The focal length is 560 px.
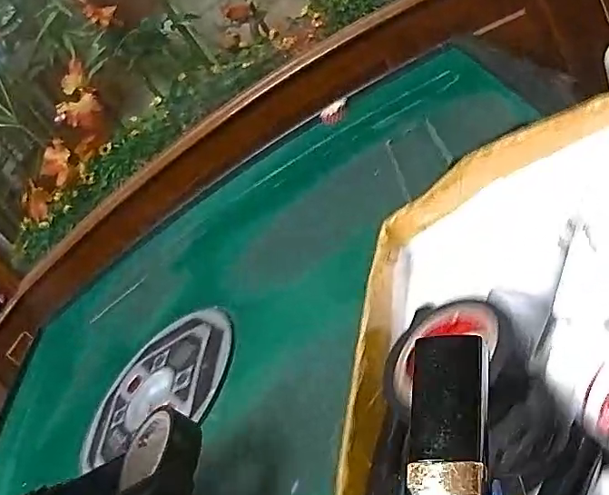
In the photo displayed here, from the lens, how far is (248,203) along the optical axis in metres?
0.665

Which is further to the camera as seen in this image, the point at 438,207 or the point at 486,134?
the point at 486,134

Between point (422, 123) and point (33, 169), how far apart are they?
1378 millimetres

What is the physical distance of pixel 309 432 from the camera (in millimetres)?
303

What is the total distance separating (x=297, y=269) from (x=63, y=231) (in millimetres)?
1360

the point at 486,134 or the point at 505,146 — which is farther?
the point at 486,134

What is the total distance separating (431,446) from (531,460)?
3.41 inches

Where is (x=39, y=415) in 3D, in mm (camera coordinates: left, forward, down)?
(346, 632, 188)

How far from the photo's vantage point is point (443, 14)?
1293 millimetres

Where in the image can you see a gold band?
[447,484]

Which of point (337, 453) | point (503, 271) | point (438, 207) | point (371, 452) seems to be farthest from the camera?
point (438, 207)

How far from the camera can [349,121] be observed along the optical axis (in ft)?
2.222

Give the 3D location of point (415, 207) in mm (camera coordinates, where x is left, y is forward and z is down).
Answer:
(-65, 332, -24)

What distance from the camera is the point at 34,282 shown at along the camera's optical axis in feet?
5.257

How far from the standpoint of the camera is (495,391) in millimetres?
187

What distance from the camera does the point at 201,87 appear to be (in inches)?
57.76

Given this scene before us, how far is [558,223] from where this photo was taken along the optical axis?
0.242 meters

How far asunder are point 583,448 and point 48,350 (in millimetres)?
810
